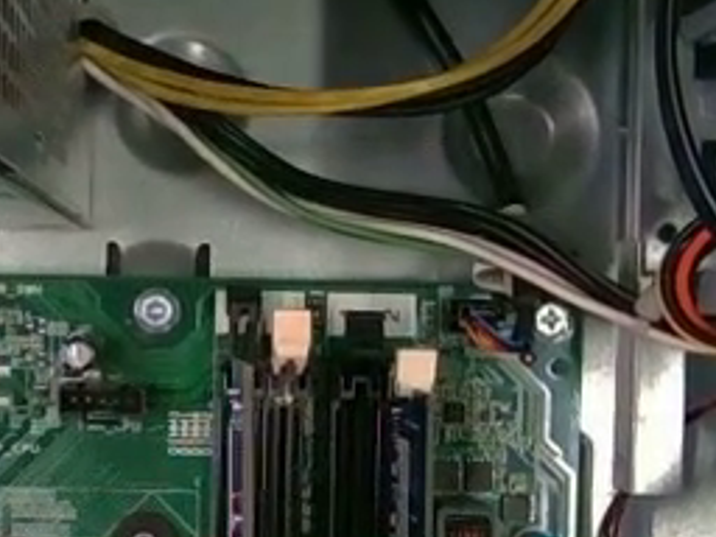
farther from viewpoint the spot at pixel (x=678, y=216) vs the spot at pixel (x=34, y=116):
The spot at pixel (x=678, y=216)
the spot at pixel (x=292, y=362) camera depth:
8 inches
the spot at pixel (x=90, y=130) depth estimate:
8 inches
